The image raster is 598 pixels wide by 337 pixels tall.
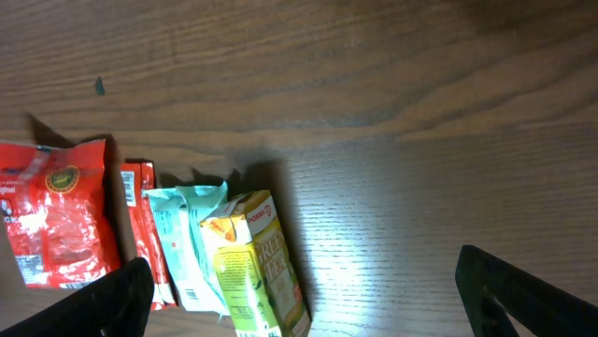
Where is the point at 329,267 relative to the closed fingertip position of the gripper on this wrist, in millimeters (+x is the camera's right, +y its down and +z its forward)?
(28, 50, 162)

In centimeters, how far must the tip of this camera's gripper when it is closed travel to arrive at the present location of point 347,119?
15.3

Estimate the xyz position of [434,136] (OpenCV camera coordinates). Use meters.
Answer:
(0.097, -0.022, 0.212)

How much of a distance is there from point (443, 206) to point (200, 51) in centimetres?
22.2

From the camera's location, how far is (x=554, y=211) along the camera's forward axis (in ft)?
0.67

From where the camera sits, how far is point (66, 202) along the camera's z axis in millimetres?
271

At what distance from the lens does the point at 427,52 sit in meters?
0.20

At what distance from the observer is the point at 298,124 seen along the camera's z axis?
236mm

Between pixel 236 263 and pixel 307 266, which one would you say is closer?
pixel 236 263

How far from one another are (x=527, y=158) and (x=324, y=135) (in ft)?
0.45

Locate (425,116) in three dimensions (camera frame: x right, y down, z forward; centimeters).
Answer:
(9.0, -3.5, 21.1)

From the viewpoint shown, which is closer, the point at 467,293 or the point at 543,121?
the point at 467,293

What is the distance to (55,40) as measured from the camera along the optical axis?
27.8 cm

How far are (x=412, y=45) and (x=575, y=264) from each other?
18.8 centimetres

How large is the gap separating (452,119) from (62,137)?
356 mm

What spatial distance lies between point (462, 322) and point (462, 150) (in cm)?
13.8

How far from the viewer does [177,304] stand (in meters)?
0.31

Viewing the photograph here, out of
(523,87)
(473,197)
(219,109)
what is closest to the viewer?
(523,87)

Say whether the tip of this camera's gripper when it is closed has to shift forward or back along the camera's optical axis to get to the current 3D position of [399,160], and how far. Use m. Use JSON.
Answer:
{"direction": "forward", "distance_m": 0.127}

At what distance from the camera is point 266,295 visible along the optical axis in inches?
8.44

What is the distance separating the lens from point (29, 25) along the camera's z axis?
0.28m

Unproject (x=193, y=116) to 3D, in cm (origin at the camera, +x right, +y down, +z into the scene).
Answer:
(-8.7, -4.3, 25.8)

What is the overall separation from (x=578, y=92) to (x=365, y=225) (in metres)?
0.16

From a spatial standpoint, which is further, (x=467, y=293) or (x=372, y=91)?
(x=372, y=91)

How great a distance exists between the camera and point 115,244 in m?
0.31

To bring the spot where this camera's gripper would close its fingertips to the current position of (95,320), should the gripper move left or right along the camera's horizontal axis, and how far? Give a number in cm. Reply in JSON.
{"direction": "left", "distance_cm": 4.7}

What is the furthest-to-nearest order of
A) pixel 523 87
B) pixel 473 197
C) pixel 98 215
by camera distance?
pixel 98 215
pixel 473 197
pixel 523 87
